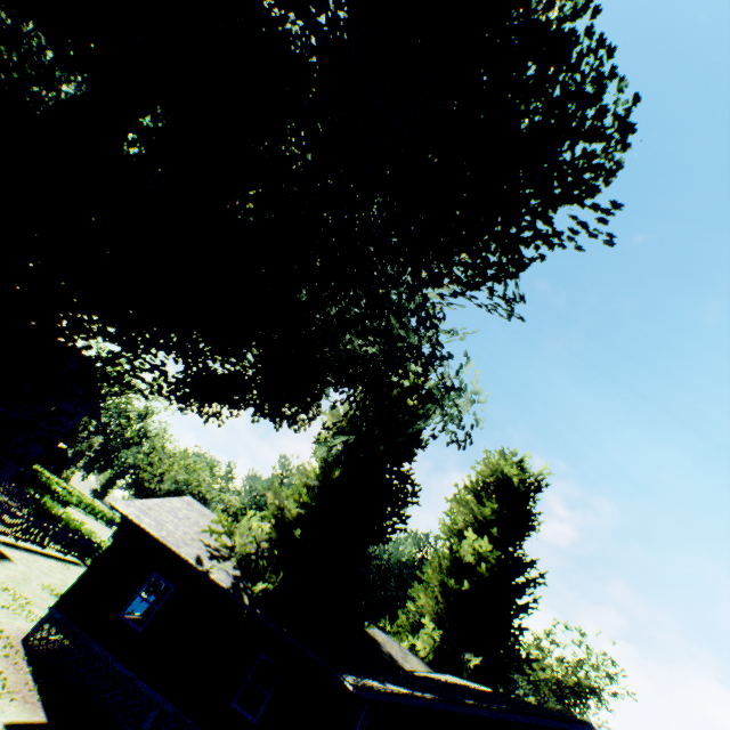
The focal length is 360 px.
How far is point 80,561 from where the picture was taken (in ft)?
95.2

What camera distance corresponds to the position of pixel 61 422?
4.98 m

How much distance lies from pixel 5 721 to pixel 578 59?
2254cm

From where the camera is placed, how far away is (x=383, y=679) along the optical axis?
1115 centimetres

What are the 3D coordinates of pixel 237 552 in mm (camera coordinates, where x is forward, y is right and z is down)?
(16297, -5678, 8378)

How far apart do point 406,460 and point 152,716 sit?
14.6m

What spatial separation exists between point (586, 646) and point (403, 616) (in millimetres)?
30834

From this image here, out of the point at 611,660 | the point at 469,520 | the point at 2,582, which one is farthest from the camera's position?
the point at 611,660

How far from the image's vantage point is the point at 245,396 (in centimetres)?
1684

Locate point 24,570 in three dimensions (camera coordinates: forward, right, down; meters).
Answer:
(18.52, -17.27, 10.44)

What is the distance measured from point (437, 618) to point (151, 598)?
706 inches

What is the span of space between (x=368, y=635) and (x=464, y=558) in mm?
12750

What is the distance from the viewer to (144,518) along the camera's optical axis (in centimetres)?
1420

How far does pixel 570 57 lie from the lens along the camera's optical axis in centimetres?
1080

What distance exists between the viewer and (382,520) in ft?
63.4

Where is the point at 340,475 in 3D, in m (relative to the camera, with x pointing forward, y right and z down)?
(18.44, -1.24, 5.56)

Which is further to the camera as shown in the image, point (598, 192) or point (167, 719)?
point (167, 719)

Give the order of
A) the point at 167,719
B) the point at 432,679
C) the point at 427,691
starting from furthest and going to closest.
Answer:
the point at 432,679
the point at 167,719
the point at 427,691

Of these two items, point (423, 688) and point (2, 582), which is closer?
point (423, 688)

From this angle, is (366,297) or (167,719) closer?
(366,297)

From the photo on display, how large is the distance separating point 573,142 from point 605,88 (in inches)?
77.6

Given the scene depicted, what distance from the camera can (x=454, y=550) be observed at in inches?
1044

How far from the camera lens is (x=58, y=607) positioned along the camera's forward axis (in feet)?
42.0
